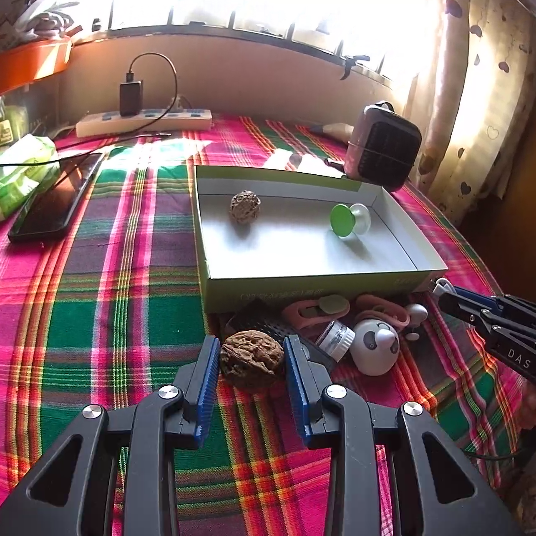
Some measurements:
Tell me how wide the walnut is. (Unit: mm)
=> 26 millimetres
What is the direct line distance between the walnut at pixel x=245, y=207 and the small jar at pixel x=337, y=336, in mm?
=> 132 millimetres
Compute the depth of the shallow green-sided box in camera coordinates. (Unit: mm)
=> 165 millimetres
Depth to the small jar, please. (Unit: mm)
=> 146 millimetres
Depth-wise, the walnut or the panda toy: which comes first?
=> the panda toy
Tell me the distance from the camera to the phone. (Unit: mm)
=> 203 millimetres
